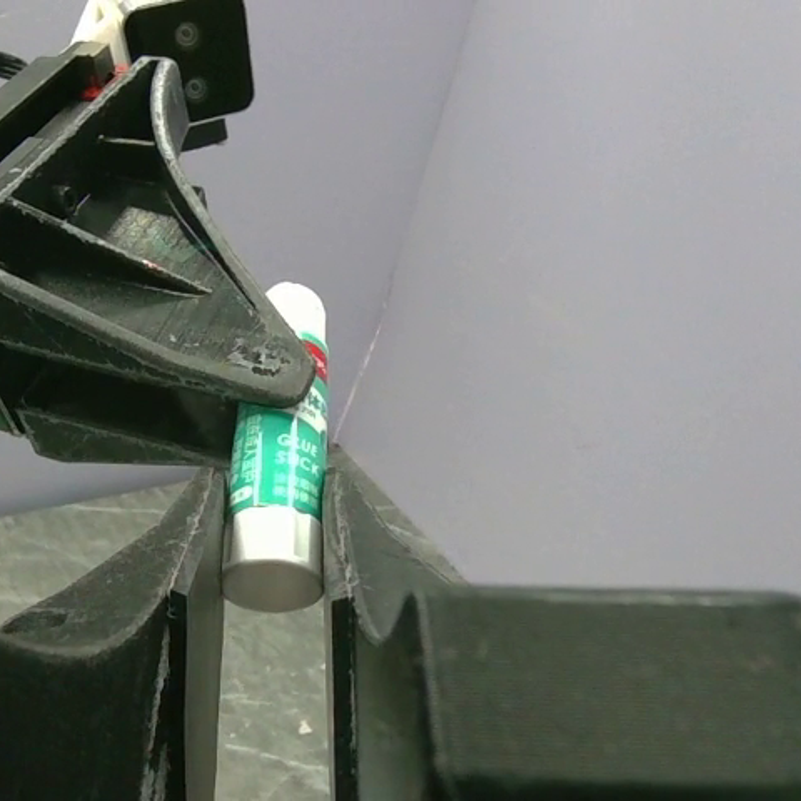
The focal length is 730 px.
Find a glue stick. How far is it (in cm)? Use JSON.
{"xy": [271, 576], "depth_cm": 12.0}
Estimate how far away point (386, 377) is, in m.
0.913
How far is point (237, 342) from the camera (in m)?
0.150
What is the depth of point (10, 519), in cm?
72.5
